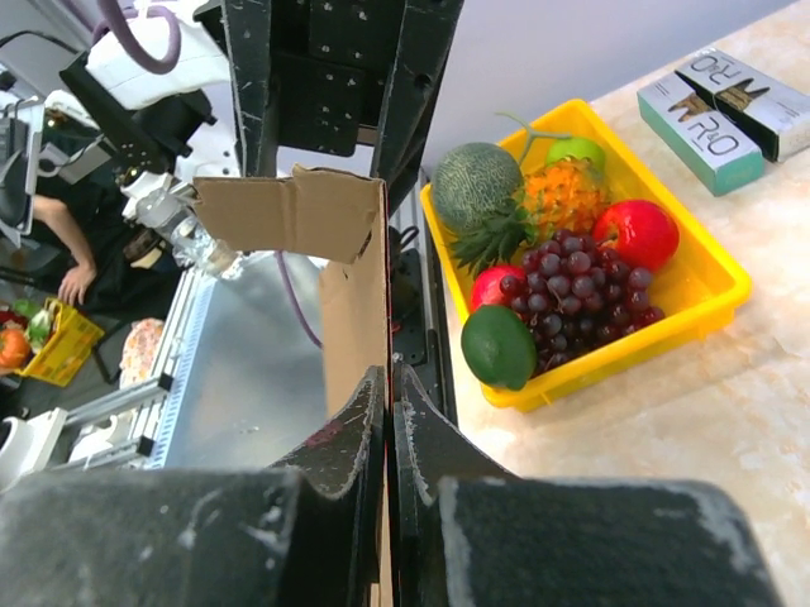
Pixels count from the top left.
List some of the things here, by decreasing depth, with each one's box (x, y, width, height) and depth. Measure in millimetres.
yellow plastic basket: [16, 298, 88, 89], 3032 mm
clear plastic bottle: [135, 190, 108, 89], 853 mm
green melon: [432, 143, 91, 91], 587 mm
green apple: [545, 137, 60, 35], 584 mm
red apple: [471, 264, 55, 48], 523 mm
orange pineapple: [518, 157, 92, 85], 517 mm
white teal box: [637, 73, 127, 123], 514 mm
yellow plastic basket: [420, 100, 332, 311], 482 mm
red apple: [592, 200, 88, 72], 465 mm
red grape bunch: [500, 229, 164, 147], 452 mm
green avocado: [461, 306, 76, 85], 435 mm

